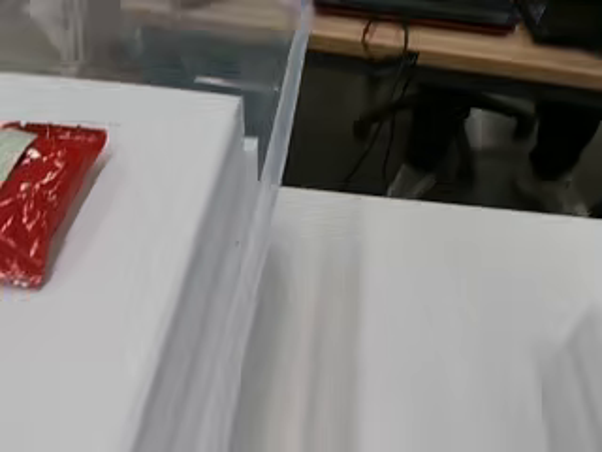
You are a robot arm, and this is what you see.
farther from camera: point (446, 181) or point (554, 415)? Use a full sentence. Comparing point (446, 181) with point (554, 415), the object at greater depth is point (446, 181).
What's the depth to point (160, 106)? Use millimeters. Use a full sentence. The depth of point (160, 106) is 405 mm.
Does point (260, 371) appear deeper in the image than point (313, 145)? Reply YES or NO. NO.
What distance is point (522, 204) from the camera at? Use millimeters. Use a full sentence. Relative to the camera, point (522, 204) sits at a depth of 1835 mm.
How far does point (172, 257) lie from the point of view of this shot? Use millimeters. Use a full sentence. Point (172, 257) is at a depth of 311 mm.
